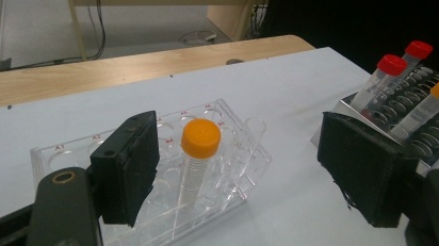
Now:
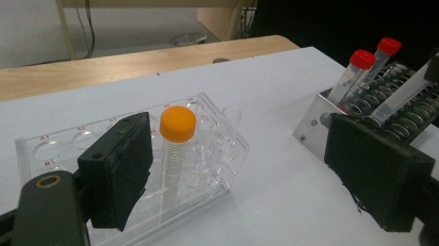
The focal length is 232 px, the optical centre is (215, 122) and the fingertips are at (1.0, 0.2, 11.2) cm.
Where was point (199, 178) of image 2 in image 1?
[217, 189]
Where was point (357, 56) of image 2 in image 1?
[386, 62]
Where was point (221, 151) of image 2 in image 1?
[241, 162]
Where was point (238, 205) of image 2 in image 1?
[255, 216]
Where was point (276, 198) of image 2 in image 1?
[295, 210]
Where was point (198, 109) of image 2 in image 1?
[216, 115]
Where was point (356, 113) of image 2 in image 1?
[379, 120]
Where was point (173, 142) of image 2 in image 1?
[195, 157]
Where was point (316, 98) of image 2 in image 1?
[338, 104]
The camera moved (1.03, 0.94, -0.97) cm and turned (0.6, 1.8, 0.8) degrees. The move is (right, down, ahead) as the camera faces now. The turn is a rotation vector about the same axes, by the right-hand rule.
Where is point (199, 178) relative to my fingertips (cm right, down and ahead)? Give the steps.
In image 1: (217, 189)
Lens distortion: small
Without the rotation = (217, 189) rotated by (-0.6, -1.8, -0.8) degrees = (211, 192)
Parallax in y = 192 - 178 = 14 px
Pixels from centre = 192 - 122 = 70 px
Depth = (focal length · move down - pixels from centre · move ahead) / parallax = (232 · 0.94 - 70 · (-0.97)) / 14 = (218.08 - (-67.9)) / 14 = 285.98 / 14 = 20.4 cm
Right of the camera = (x - centre x) · depth / focal length = (199 - 215) · 20.4 / 232 = -1.4 cm
Down from the camera = (y - centre y) · depth / focal length = (178 - 122) · 20.4 / 232 = 4.9 cm
Offset = (right, down, depth) - fingertips = (-1.4, 4.9, 20.4) - (1.0, 0.2, 11.2) = (-2.4, 4.7, 9.2) cm
Between the fingers? no
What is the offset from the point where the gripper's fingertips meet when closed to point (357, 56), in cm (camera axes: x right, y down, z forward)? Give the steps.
In image 1: (386, 62)
Lens distortion: small
Without the rotation = (386, 62) rotated by (-0.6, -1.8, -0.8) degrees = (374, 64)
Parallax in x = 374 - 357 = 17 px
Pixels from centre = 374 - 215 = 159 px
Depth = (focal length · move right - pixels from centre · move ahead) / parallax = (232 · 1.03 - 159 · (-0.97)) / 17 = (238.96 - (-154.23)) / 17 = 393.19 / 17 = 23.1 cm
Right of the camera ≈ 14.3 cm
Down from the camera ≈ -6.6 cm
Offset = (right, down, depth) - fingertips = (14.3, -6.6, 23.1) - (1.0, 0.2, 11.2) = (13.3, -6.8, 11.9) cm
Between the fingers? no
